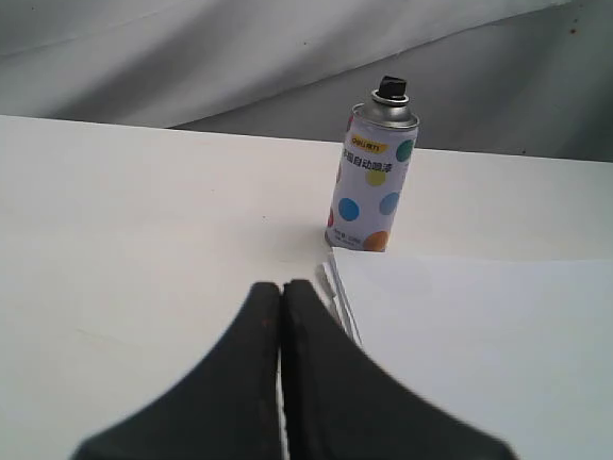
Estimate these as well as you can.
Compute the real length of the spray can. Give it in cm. 15.5 centimeters.
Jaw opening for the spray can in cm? 5.7 centimeters.
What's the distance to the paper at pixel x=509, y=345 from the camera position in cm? 40.4 centimeters.
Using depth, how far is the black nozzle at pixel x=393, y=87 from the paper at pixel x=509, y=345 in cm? 22.1 centimeters.
